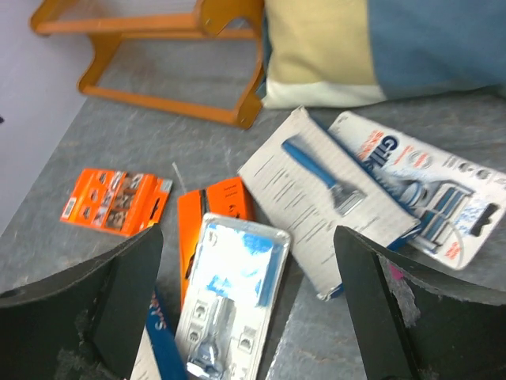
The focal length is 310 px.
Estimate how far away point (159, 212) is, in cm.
45.9
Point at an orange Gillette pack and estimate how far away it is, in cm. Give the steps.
Position in the image: (116, 202)
Opposite edges: (109, 231), (122, 172)
Span in pixels = √((122 − 109)² + (231 − 172)²) = 60 px
Physical span ≈ 9.9 cm
Depth = focal length × physical span ÷ span in pixels = 310 × 9.9 ÷ 60 = 51.1 cm
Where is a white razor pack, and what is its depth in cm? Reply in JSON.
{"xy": [455, 195], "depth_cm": 29.6}
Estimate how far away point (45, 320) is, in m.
0.07
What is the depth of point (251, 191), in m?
0.38
